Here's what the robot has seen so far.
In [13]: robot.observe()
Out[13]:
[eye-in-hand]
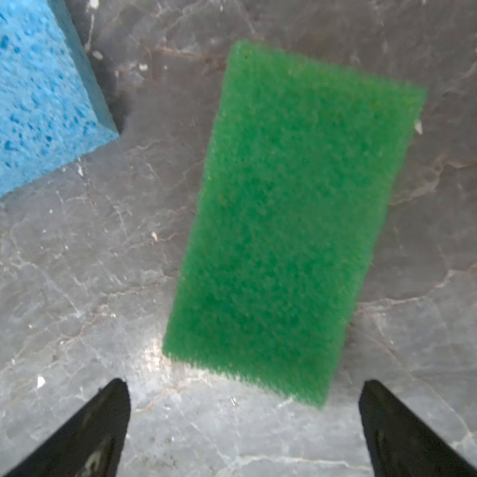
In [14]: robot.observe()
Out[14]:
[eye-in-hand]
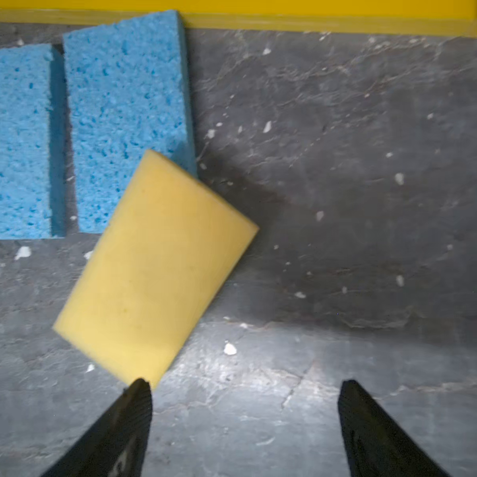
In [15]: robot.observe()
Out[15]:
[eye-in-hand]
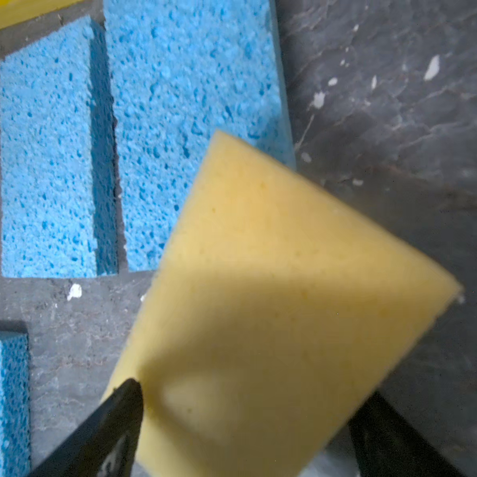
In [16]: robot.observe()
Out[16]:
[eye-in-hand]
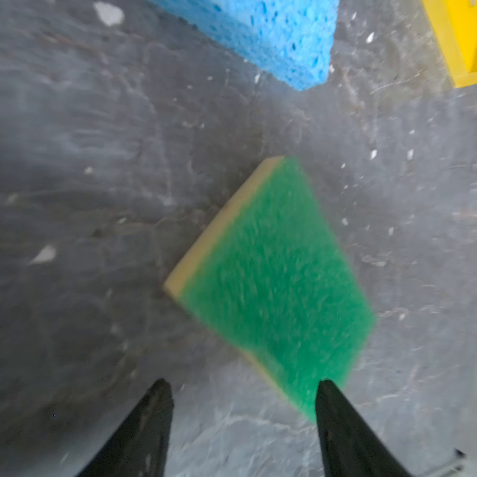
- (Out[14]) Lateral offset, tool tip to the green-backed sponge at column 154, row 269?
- Left 48 millimeters
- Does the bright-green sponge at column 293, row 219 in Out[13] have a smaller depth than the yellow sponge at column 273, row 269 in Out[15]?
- No
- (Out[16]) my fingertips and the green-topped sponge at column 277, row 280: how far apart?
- 43 millimeters
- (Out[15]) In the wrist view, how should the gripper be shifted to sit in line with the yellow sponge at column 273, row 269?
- Right 8 millimeters / up 48 millimeters
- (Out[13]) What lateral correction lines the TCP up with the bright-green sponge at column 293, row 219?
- Right 19 millimeters
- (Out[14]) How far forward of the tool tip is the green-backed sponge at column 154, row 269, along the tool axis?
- 63 millimeters
